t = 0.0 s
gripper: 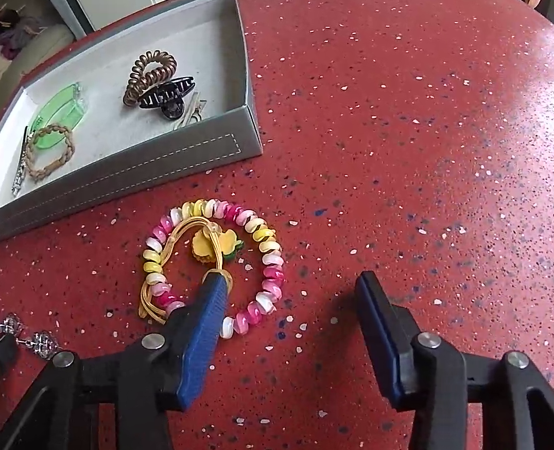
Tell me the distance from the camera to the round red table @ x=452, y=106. Approximately 16.0 cm.
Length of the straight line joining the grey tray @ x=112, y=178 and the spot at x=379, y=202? Looks like 14.4 cm.
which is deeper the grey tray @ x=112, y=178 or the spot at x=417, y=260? The grey tray @ x=112, y=178, by depth.
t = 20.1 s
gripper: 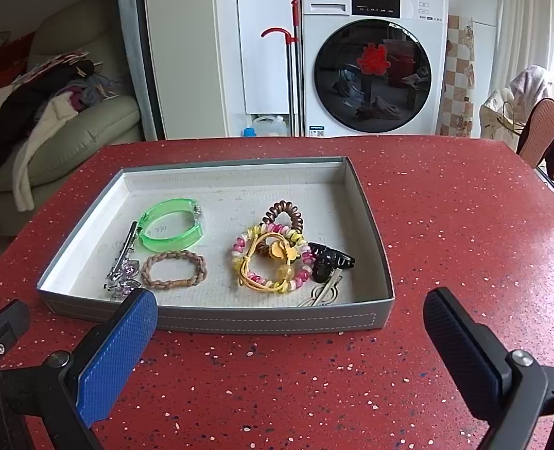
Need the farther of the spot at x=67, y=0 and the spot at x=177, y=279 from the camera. The farther one is the spot at x=67, y=0.
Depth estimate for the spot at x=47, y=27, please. 113.5 cm or so.
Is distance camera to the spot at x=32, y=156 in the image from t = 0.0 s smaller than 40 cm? Yes.
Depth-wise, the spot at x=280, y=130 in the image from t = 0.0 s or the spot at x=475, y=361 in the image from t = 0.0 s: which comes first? The closer one is the spot at x=475, y=361 in the image from t = 0.0 s.
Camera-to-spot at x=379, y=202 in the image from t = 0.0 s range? Roughly 14.3 cm from the viewpoint.
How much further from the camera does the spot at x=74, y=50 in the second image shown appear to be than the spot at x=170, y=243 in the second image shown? Depth difference is 78.7 cm.
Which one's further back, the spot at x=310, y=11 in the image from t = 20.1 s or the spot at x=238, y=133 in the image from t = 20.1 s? The spot at x=238, y=133 in the image from t = 20.1 s is more distant.
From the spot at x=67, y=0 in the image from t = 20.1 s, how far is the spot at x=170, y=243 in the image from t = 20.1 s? Just about 233.9 cm.
